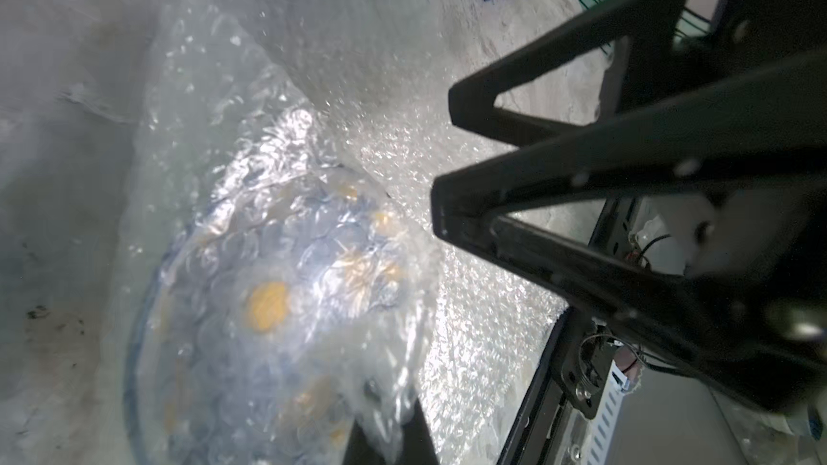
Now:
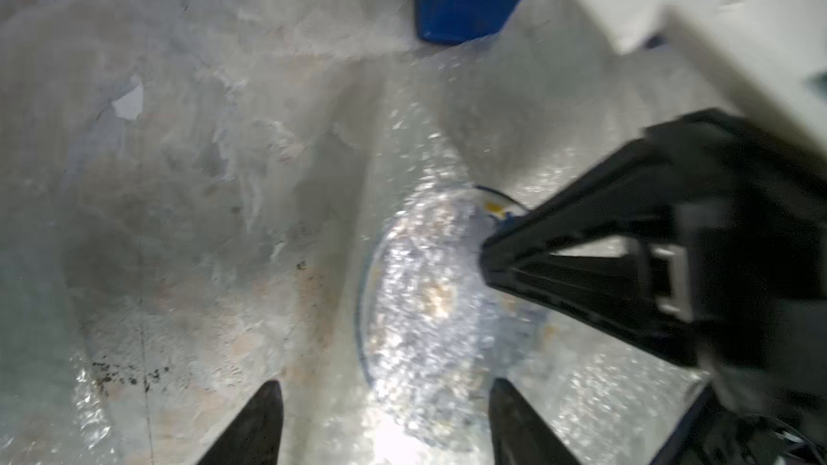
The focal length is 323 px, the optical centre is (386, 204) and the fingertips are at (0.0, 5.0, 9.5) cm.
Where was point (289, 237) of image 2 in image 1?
[4, 272]
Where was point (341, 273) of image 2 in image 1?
[104, 313]
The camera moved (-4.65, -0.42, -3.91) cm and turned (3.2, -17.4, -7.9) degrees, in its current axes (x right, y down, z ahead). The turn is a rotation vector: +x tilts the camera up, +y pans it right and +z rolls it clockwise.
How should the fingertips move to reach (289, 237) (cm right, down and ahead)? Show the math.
Match in image 1: (4, 272)
Lens distortion: small
Without the rotation = (4, 272) rotated by (-3.2, 17.4, 7.9) degrees = (174, 237)
Disparity in x = 174 - 289 = -115 px
Pixels from centre = 174 - 386 = -212 px
Depth = (focal length * move right - pixels from centre * move ahead) / disparity = (323 * (-4.65) - (-212) * (-3.91)) / (-115) = (-1501.95 - 828.92) / (-115) = -2330.87 / (-115) = 20.3 cm
Right of the camera: about -6.1 cm
Down from the camera: about 1.9 cm
Offset = (right, down, depth) - fingertips = (-6.1, 1.9, 20.3) - (0.0, 5.0, 9.5) = (-6.1, -3.1, 10.8) cm
Between the fingers? no
